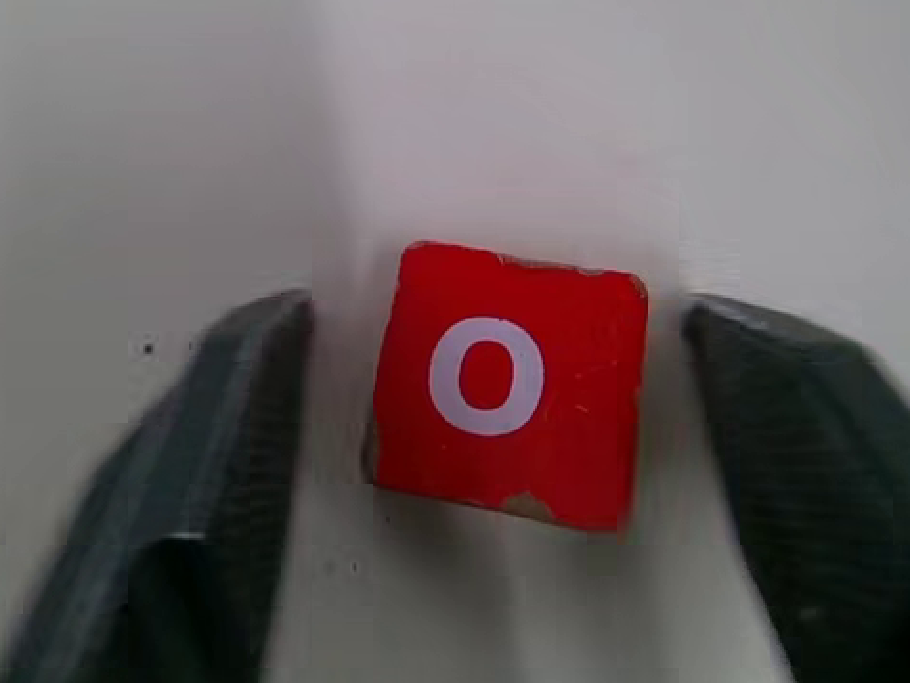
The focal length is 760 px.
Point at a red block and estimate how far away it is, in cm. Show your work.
Pixel: (511, 364)
Edges: (379, 364), (635, 405)
Size in pixels = √((635 − 379)² + (405 − 364)²) = 259 px
Physical size ≈ 3.1 cm
Distance = focal length × physical size / size in pixels = 760 × 3.1 / 259 = 9.1 cm
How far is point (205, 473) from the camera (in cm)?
6.5
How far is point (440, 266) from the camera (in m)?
0.10
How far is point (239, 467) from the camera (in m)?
0.07
